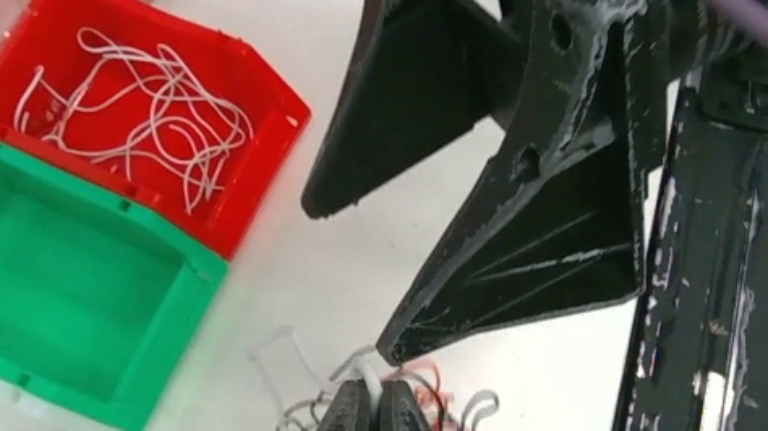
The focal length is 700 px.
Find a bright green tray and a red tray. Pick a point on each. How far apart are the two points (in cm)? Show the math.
Bright green tray: at (18, 268), depth ≈ 47.4 cm
Red tray: at (75, 2), depth ≈ 45.3 cm
Offset across the image ≈ 17.9 cm
Depth offset = 47.4 − 45.3 = 2.1 cm
Distance = √(offset across the image² + depth offset²) = √(17.9² + 2.1²) = 18.0 cm
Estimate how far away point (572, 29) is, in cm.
14.1
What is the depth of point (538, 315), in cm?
21.2
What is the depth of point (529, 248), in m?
0.197
